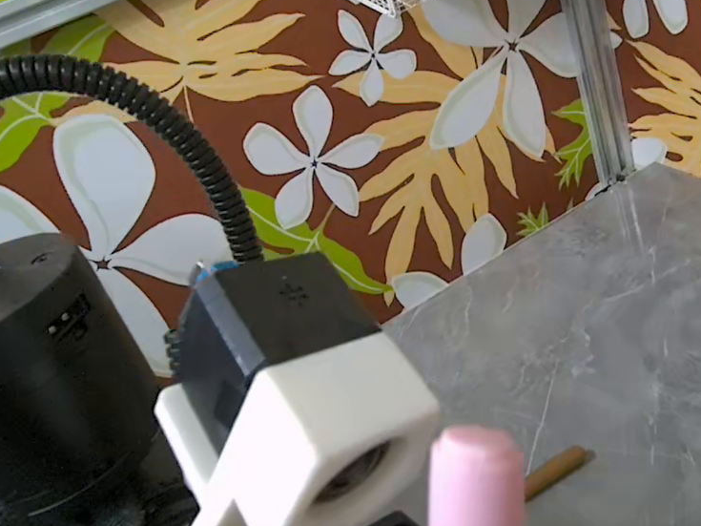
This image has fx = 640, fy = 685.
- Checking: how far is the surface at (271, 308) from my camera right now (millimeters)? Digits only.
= 127
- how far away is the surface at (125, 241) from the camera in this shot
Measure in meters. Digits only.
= 0.692
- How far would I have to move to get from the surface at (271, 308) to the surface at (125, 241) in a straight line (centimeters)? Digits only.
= 60.2
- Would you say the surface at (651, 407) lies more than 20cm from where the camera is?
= Yes.
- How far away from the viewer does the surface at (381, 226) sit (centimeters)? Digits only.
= 77.5
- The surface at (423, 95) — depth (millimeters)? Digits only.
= 736
